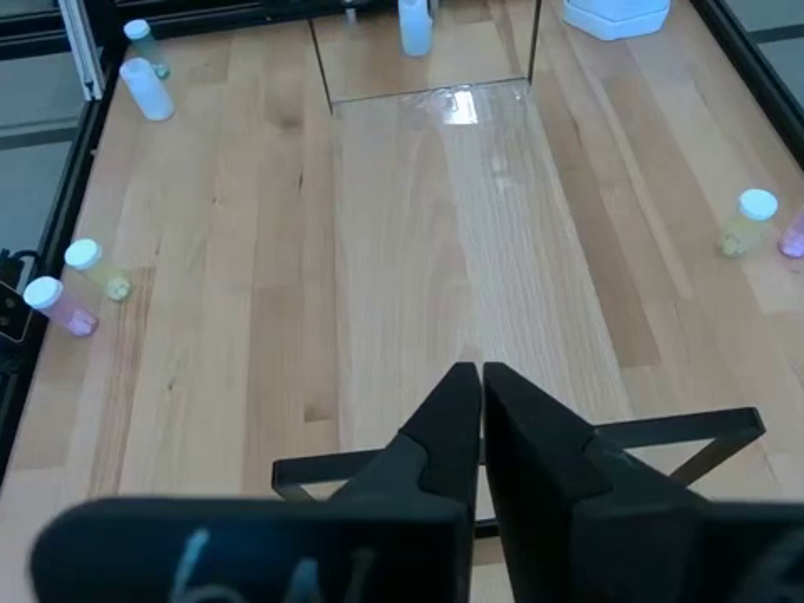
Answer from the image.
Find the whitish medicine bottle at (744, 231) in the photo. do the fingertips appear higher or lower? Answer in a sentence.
The fingertips are lower in the photo.
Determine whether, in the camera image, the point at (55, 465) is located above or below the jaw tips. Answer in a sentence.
In the camera image, the point at (55, 465) is below the jaw tips.
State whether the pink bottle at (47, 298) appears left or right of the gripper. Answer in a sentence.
The lateral correction needed for the pink bottle at (47, 298) is to the left.
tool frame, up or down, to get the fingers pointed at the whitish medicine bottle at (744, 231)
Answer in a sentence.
To aim directly at the whitish medicine bottle at (744, 231), the end effector must shift, in its own frame, down.
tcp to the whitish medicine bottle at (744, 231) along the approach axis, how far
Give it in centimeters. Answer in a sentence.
Measured along the approach axis, the fingertips are short of the whitish medicine bottle at (744, 231) by 33.8 centimeters.
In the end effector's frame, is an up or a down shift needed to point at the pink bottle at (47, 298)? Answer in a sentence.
In the gripper's frame, pointing straight at the pink bottle at (47, 298) requires the gripper to move down.
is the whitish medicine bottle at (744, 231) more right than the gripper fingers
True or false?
True.
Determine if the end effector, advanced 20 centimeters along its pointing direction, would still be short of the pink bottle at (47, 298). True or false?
True.
